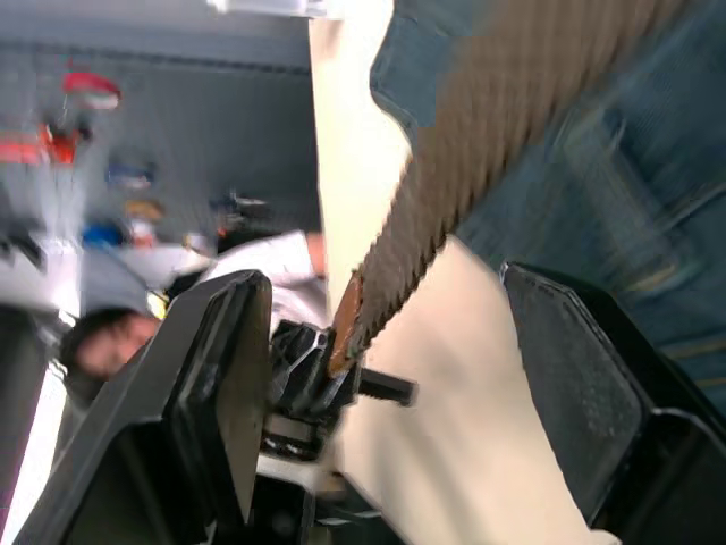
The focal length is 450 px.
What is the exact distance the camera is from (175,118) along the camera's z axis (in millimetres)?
868

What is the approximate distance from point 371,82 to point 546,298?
31.3 centimetres

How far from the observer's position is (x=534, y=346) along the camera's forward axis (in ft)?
0.285

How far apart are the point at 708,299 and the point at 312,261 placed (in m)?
0.746

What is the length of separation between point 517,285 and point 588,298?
2.4 centimetres

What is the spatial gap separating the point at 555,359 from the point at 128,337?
0.913 meters

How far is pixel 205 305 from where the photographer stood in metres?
0.072

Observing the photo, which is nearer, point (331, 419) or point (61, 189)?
point (331, 419)

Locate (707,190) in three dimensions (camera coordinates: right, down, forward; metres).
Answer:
(0.094, -0.021, 0.121)

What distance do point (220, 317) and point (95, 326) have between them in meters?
0.928

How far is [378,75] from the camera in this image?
0.344 metres

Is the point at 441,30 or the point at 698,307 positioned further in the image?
the point at 441,30

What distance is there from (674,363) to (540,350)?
25 millimetres

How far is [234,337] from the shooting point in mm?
68

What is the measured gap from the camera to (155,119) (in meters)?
0.868

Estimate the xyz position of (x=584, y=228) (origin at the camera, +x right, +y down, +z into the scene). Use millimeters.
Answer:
(80, -13, 161)

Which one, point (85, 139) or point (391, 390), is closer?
point (391, 390)

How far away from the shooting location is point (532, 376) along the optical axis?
91 mm

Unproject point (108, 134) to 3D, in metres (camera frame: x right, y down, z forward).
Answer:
(-0.525, -0.267, 0.895)

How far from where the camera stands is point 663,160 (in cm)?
13.0

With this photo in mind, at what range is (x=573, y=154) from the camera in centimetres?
16.3

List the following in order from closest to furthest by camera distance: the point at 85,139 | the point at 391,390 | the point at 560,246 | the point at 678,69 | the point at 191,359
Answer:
the point at 191,359, the point at 678,69, the point at 560,246, the point at 391,390, the point at 85,139

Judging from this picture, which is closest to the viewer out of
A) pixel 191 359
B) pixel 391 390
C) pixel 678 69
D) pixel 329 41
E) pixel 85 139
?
pixel 191 359
